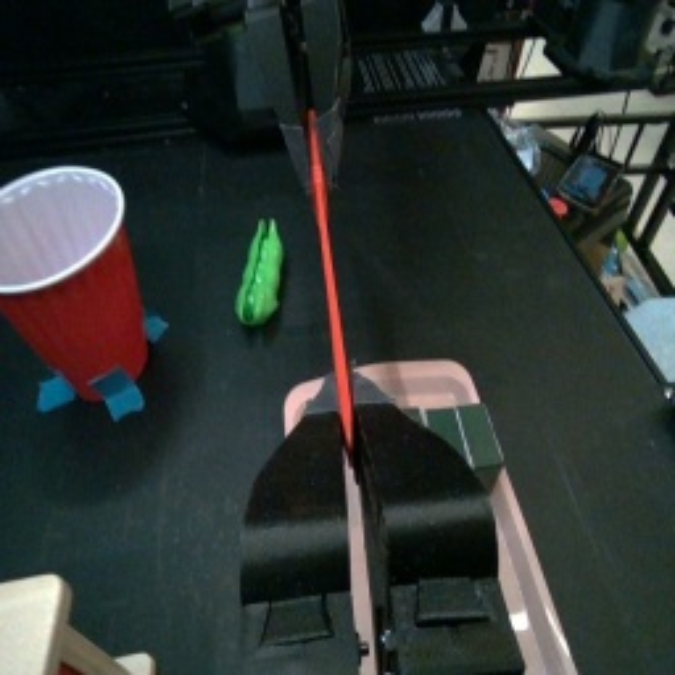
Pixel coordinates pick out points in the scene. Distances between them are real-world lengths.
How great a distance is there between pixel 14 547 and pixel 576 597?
0.382 metres

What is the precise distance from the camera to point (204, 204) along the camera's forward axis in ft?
1.603

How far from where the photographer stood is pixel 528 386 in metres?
0.359

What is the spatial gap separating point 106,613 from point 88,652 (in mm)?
84

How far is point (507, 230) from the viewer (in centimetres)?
47.0

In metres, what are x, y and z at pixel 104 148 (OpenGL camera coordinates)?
(-0.322, 0.196, -0.561)

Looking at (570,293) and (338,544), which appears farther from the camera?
(570,293)

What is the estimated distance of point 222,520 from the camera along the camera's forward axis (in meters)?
0.293

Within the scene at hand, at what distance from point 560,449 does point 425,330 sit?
0.136 meters

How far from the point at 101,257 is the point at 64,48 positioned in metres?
0.630

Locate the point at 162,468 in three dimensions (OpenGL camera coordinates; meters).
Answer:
(-0.135, -0.074, -0.314)

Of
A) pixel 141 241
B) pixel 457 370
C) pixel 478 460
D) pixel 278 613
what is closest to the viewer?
pixel 278 613

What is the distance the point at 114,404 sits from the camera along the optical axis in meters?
0.338

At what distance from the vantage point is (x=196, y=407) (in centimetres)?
34.3

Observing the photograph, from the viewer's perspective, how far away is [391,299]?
415mm

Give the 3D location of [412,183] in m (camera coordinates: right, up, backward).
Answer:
(0.093, 0.148, -0.520)

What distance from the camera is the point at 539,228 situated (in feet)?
1.553

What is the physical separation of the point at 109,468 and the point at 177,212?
25.0 cm

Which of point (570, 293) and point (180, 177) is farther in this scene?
point (180, 177)

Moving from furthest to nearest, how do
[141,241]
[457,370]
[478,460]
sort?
[141,241]
[457,370]
[478,460]

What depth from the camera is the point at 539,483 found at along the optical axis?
1.020 feet

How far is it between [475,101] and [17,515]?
0.681 metres
